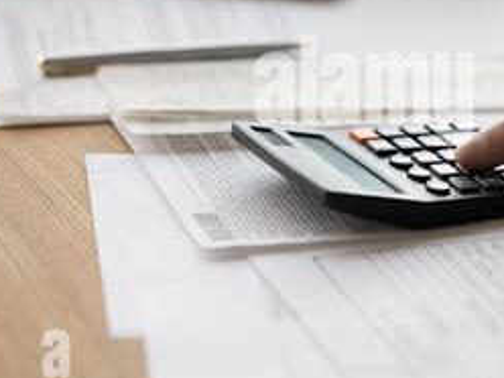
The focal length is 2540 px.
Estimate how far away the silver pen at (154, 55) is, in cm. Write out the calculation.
Opposite edges: (39, 67), (301, 44)
True size across the line of sight ≈ 14.2 cm
Size in pixels = √((301 - 39)² + (67 - 44)²) = 263 px
Depth = focal length · true size / size in pixels = 2540 · 14.2 / 263 = 137.1 cm
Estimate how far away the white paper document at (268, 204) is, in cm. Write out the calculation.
Opposite edges: (116, 127), (405, 231)
True size across the line of sight ≈ 14.7 cm
Size in pixels = √((405 - 116)² + (231 - 127)²) = 307 px
Depth = focal length · true size / size in pixels = 2540 · 14.7 / 307 = 121.6 cm
